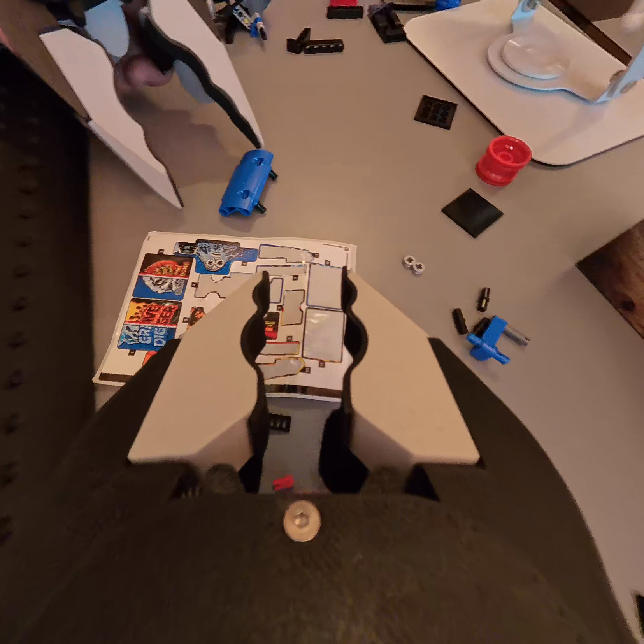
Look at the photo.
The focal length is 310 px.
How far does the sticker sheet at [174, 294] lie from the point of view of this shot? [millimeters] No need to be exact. 194
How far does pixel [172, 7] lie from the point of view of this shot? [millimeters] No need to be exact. 168
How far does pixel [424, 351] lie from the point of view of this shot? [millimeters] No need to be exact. 90
